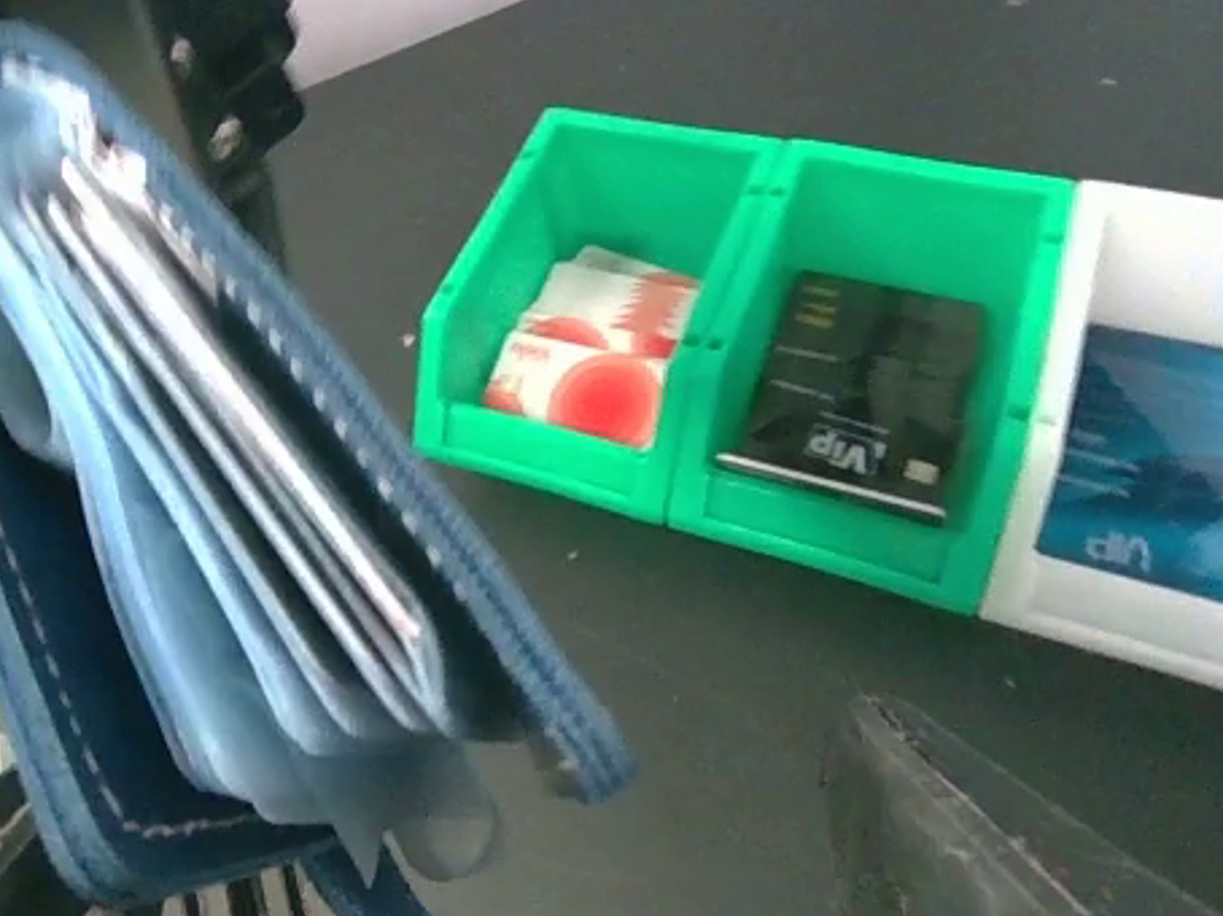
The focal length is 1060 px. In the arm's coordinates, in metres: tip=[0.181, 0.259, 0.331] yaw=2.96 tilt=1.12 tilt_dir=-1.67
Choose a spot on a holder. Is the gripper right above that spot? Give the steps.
Holder: pixel (157, 518)
Going straight down, the gripper lands at: (499, 752)
Offset right in the picture ≈ -0.019 m
Offset up in the picture ≈ 0.007 m
Picture right, in the arm's axes = (cos(yaw), sin(yaw)) = (cos(2.96), sin(2.96)) = (-0.984, 0.181)
Picture up, in the arm's axes = (-sin(yaw), cos(yaw)) = (-0.181, -0.984)
Move = offset right * picture right + offset up * picture up = -0.019 * (-0.984, 0.181) + 0.007 * (-0.181, -0.984) = (0.017, -0.010) m
Target = tip + move = (0.181, 0.259) + (0.017, -0.010) = (0.198, 0.249) m
Distance to move = sqrt(0.017^2 + (-0.010)^2) = 0.01972 m
Lined up (within 0.02 m)? 0.01972 < 0.02, so yes
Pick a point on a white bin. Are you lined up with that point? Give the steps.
White bin: pixel (1208, 626)
Going straight down, the gripper lands at: (499, 752)
Offset right in the picture ≈ 0.196 m
Offset up in the picture ≈ 0.121 m
Picture right, in the arm's axes = (cos(yaw), sin(yaw)) = (cos(2.96), sin(2.96)) = (-0.984, 0.181)
Picture up, in the arm's axes = (-sin(yaw), cos(yaw)) = (-0.181, -0.984)
Move = offset right * picture right + offset up * picture up = 0.196 * (-0.984, 0.181) + 0.121 * (-0.181, -0.984) = (-0.215, -0.084) m
Target = tip + move = (0.181, 0.259) + (-0.215, -0.084) = (-0.034, 0.175) m
Distance to move = sqrt((-0.215)^2 + (-0.084)^2) = 0.231 m
Lined up (within 0.02 m)? 0.231 >= 0.02, so no
